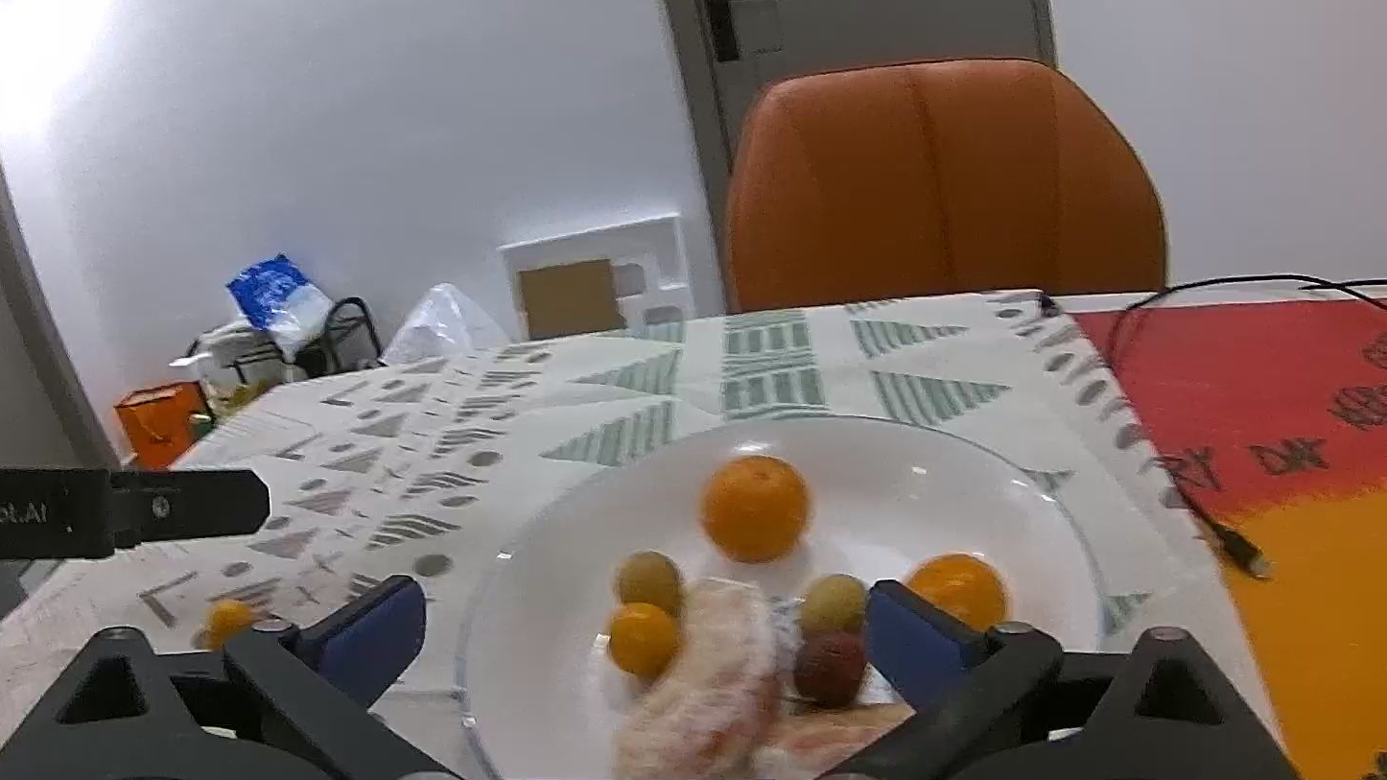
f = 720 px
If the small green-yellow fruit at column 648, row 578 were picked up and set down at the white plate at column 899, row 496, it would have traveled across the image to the right.
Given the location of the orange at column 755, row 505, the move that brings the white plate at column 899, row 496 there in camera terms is 2.3in left, 0.1in down and 0.1in back.
